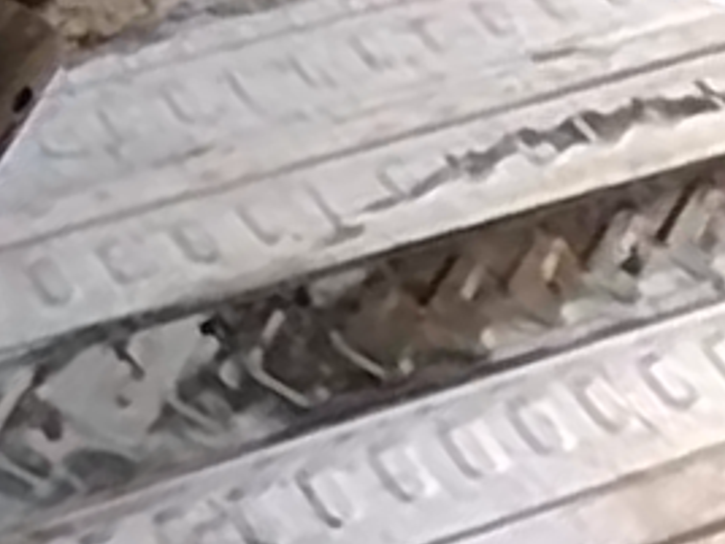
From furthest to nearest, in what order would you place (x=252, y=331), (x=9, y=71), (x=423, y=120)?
(x=423, y=120) > (x=252, y=331) > (x=9, y=71)

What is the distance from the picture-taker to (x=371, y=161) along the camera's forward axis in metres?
0.636

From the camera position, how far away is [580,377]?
0.630m

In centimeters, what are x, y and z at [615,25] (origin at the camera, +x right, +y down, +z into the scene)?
(9.8, -9.6, 70.5)

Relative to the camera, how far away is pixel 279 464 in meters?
0.587

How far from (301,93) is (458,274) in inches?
4.06

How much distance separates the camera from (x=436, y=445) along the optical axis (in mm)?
601

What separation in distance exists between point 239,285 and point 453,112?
125 millimetres

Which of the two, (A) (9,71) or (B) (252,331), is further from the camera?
(B) (252,331)

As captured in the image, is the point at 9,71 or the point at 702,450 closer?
the point at 9,71

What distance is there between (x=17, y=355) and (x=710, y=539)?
0.762 feet

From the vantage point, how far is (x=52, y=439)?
561 mm

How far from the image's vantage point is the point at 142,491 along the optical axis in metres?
0.573

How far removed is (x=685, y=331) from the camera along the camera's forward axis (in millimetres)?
648

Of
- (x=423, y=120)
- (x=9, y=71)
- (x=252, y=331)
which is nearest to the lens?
(x=9, y=71)

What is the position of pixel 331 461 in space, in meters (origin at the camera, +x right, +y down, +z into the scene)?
(-0.011, 0.064, 0.592)

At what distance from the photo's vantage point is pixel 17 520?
55.5 centimetres

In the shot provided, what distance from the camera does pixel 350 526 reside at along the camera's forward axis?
22.55 inches

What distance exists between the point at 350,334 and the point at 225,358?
0.045 metres

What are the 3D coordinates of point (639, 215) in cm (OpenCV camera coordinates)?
(9.9, -2.0, 64.6)

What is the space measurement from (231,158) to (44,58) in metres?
0.157

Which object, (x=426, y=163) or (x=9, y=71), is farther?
(x=426, y=163)

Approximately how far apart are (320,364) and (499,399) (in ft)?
0.226
